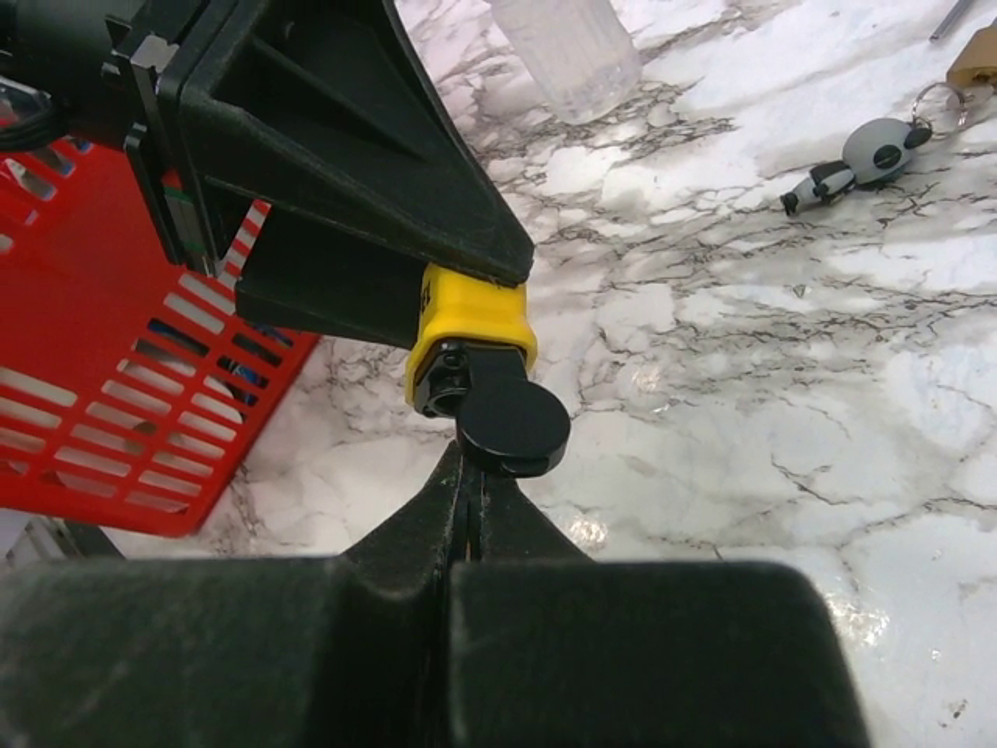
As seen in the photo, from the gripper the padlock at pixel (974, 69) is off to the right.
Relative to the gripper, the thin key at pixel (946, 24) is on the right.
